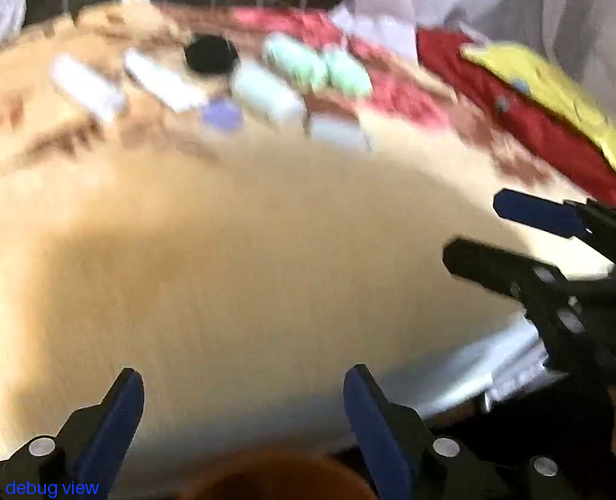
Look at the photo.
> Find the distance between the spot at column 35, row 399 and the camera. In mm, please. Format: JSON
{"value_mm": 109}
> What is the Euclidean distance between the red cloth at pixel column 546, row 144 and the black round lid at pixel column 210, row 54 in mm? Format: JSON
{"value_mm": 533}
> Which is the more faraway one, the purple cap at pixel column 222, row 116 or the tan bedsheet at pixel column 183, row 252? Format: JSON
{"value": "purple cap"}
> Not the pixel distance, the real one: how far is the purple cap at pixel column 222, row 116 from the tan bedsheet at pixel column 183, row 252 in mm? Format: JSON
{"value_mm": 178}
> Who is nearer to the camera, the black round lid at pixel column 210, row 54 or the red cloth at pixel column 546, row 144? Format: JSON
{"value": "black round lid"}
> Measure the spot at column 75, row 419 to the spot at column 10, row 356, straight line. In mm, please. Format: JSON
{"value_mm": 67}
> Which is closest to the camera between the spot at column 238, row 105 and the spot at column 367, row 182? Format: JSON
{"value": "spot at column 367, row 182"}
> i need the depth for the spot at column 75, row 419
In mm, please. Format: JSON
{"value_mm": 75}
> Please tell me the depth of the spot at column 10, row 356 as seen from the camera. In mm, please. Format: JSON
{"value_mm": 108}
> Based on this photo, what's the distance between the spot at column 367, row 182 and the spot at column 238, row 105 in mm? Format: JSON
{"value_mm": 174}
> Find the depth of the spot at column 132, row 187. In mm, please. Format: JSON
{"value_mm": 193}
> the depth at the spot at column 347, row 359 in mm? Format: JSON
{"value_mm": 173}
